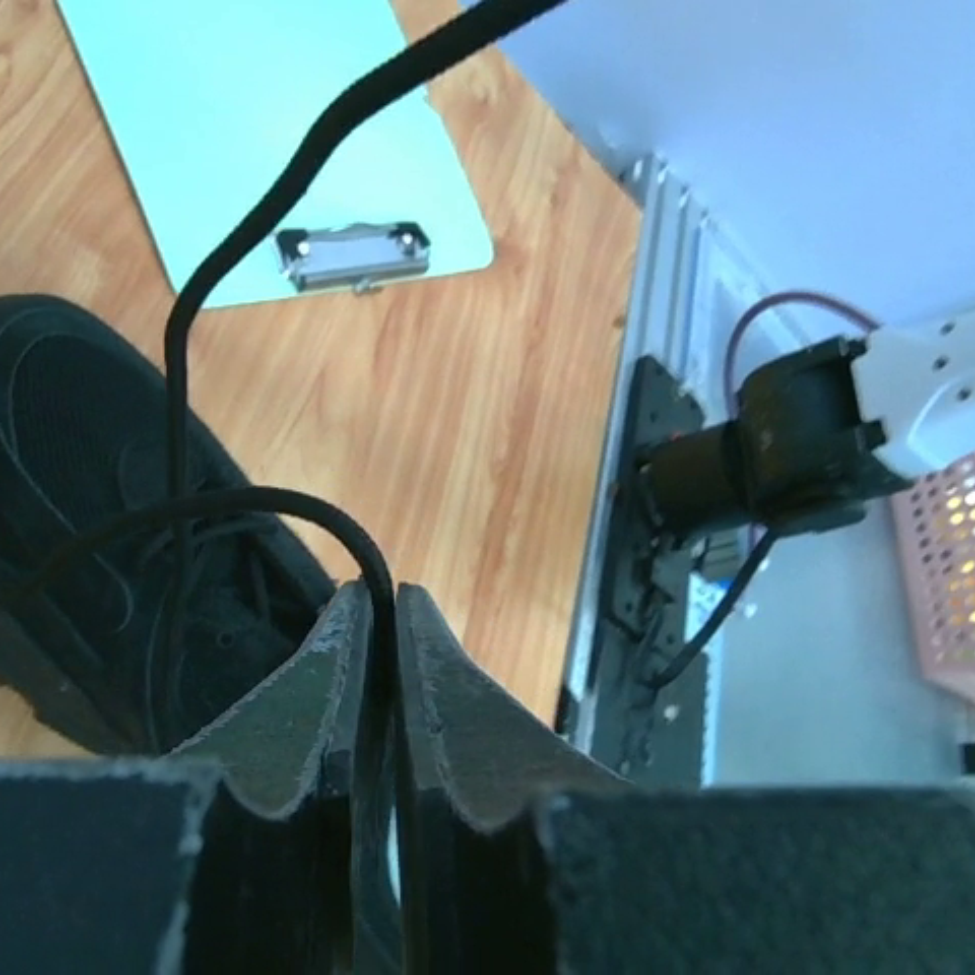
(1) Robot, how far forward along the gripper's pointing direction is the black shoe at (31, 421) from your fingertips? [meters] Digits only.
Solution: 0.086
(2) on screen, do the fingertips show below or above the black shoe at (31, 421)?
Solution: below
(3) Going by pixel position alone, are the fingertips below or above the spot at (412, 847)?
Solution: above
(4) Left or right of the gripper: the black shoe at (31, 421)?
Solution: left
